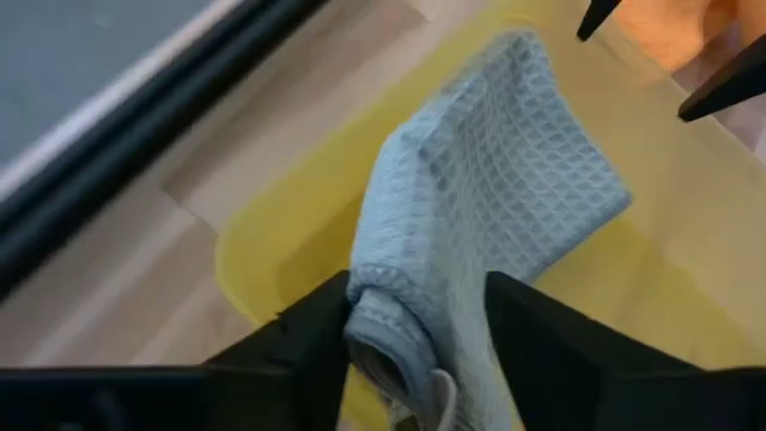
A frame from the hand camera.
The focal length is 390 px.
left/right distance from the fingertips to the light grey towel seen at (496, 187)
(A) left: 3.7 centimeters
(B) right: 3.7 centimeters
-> (B)
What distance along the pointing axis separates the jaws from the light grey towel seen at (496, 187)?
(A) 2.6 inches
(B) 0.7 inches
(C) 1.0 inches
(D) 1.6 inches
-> (A)
